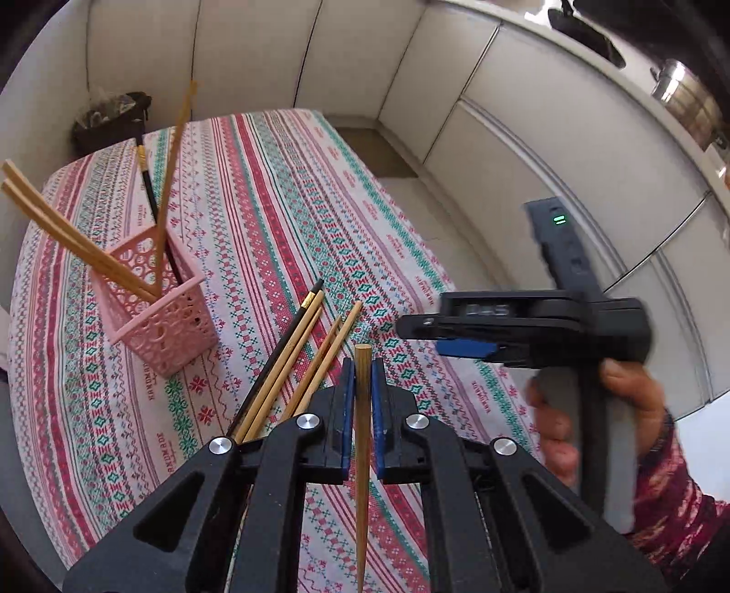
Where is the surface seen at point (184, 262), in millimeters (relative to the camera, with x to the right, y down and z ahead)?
(-126, -25, 166)

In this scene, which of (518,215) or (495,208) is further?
(495,208)

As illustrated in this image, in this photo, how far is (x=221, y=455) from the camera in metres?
0.057

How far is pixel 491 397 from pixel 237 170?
0.450 m

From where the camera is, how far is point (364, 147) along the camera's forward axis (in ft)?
3.554

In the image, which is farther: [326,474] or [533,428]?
[533,428]

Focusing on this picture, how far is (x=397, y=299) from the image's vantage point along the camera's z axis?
314mm

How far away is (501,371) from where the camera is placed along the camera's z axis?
1.007ft

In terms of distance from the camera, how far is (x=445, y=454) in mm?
62

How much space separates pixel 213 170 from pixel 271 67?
73.4 cm

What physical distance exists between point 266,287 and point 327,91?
1023mm

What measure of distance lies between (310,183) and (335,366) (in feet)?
0.875

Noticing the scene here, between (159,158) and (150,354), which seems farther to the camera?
(159,158)

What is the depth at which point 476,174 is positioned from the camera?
0.788 m

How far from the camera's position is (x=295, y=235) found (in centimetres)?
32.6

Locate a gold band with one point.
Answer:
(142, 158)

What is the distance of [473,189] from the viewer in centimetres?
81.6

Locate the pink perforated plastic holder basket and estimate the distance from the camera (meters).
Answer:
(168, 319), 0.153 meters

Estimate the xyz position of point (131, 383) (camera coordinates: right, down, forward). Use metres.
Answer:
(-0.214, 0.078, 0.182)
